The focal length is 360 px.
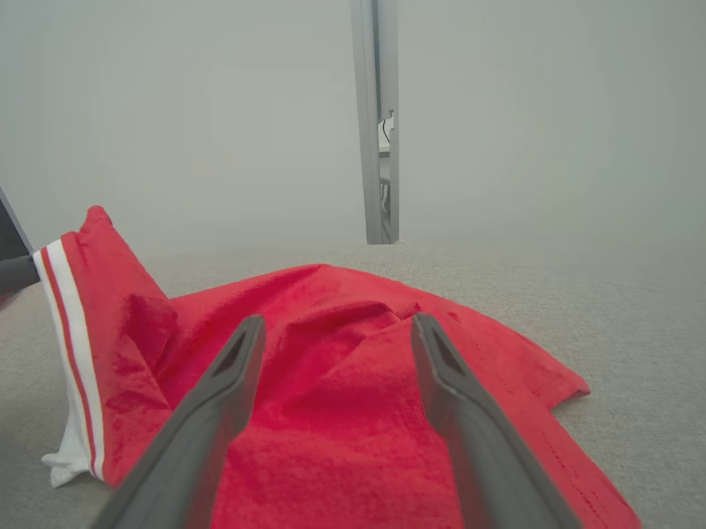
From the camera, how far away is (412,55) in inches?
25.88

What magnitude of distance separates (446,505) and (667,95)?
0.751 metres

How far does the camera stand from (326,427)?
0.667ft

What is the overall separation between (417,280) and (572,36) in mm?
522

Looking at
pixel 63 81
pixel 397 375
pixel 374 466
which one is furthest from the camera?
pixel 63 81

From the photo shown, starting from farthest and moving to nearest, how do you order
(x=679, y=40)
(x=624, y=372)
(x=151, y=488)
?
(x=679, y=40) > (x=624, y=372) > (x=151, y=488)

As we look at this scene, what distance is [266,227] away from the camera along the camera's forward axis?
2.759 feet

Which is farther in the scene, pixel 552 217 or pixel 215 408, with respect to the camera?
pixel 552 217

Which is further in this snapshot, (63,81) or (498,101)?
(63,81)

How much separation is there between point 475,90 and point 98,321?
0.675 metres

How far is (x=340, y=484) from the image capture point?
174mm

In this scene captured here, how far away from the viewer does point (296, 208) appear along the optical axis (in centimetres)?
80.9

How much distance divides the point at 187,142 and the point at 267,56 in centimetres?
24.9

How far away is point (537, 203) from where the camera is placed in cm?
72.5

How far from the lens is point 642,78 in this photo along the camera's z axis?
611mm

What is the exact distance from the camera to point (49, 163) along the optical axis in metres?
0.858

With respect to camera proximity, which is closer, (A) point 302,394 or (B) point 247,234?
(A) point 302,394

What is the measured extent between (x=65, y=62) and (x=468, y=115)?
826 mm

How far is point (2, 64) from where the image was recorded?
2.507 feet

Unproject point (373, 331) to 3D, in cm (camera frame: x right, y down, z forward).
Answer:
(1.3, 4.3, 23.2)

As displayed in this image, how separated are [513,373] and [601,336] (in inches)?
4.26

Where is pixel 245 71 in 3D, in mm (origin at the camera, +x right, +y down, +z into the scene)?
(-205, -364, 703)

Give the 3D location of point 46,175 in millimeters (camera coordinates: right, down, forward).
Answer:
(-770, -225, 877)
